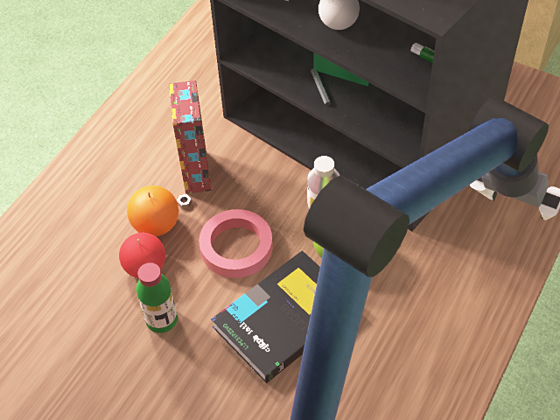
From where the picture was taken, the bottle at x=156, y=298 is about 1.2 meters away.
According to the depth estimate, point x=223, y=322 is 1.3 meters from the camera.
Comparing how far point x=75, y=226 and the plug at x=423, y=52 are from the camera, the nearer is the plug at x=423, y=52.
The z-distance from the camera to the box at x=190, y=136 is 1.4 meters.
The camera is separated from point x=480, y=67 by 1.3 meters.
